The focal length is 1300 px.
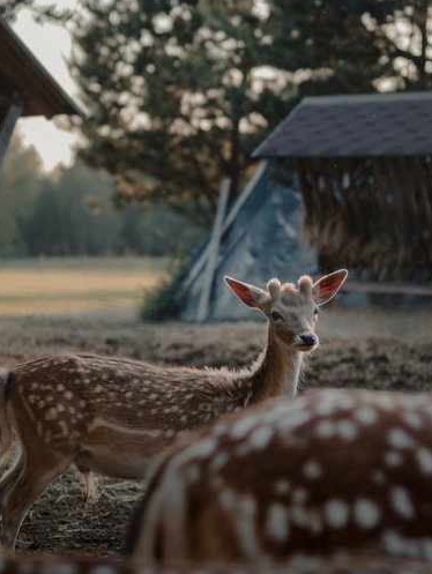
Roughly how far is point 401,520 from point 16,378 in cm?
188

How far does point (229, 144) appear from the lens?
471 centimetres

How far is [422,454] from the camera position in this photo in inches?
102

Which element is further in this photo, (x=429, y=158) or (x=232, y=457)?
(x=429, y=158)

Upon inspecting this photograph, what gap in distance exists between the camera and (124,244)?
14.9 feet

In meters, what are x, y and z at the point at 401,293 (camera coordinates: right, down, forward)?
(0.68, 0.03, 4.81)

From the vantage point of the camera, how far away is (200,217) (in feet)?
15.4

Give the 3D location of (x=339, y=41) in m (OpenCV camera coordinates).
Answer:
(0.45, -0.90, 4.78)

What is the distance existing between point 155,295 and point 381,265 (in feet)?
2.84

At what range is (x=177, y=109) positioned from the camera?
4675 mm

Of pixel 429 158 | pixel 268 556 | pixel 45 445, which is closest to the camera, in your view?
pixel 268 556

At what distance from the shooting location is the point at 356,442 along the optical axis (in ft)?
8.42

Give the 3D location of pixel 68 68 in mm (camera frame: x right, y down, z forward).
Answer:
(-505, -748, 4488)

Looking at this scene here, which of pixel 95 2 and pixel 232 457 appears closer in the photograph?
pixel 232 457

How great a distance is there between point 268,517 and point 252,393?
1.60m

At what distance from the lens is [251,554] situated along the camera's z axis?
248cm

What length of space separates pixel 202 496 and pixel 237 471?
83 millimetres

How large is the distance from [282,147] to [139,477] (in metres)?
1.36

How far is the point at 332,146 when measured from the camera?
4748mm

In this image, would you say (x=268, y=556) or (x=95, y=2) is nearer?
(x=268, y=556)

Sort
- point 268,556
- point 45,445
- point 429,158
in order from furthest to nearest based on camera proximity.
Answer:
1. point 429,158
2. point 45,445
3. point 268,556

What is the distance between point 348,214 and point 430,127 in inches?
17.3

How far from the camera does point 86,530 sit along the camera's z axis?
4.16m
